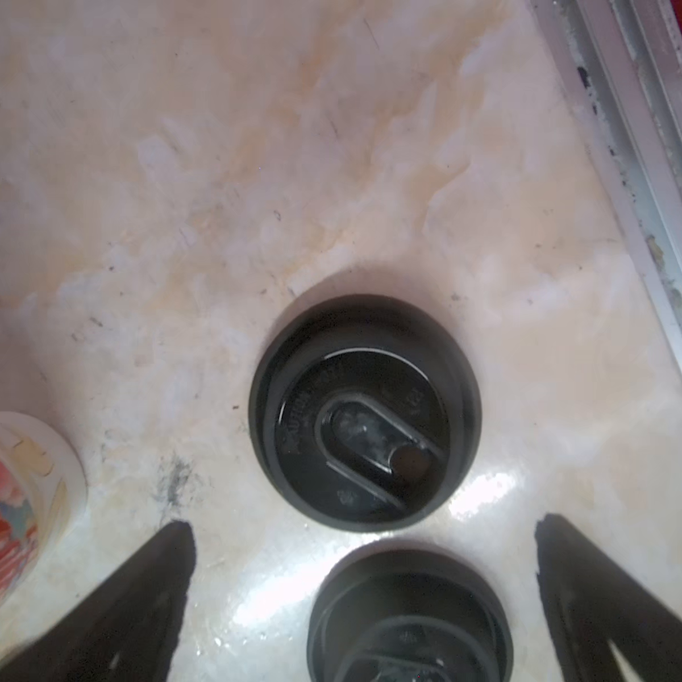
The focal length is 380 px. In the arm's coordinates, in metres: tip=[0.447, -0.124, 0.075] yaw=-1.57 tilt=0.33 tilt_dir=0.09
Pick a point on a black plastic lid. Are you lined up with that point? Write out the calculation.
Black plastic lid: pixel (365, 406)
Spot straight below the gripper: (366, 464)
Gap right in the picture ≈ 0.000 m
Gap up in the picture ≈ 0.022 m
Picture right, in the arm's axes = (cos(yaw), sin(yaw)) = (cos(-1.57), sin(-1.57)) = (0.001, -1.000)
Picture up, in the arm's axes = (-sin(yaw), cos(yaw)) = (1.000, 0.001)
Move = gap right · picture right + gap up · picture up = 0.000 · (0.001, -1.000) + 0.022 · (1.000, 0.001) = (0.022, 0.000) m
Goal = tip + move = (0.447, -0.124) + (0.022, 0.000) = (0.469, -0.124) m
Length of the move = √(0.022² + 0.000²) = 0.022 m
Lined up (within 0.02 m)? 0.022 ≥ 0.02, so no
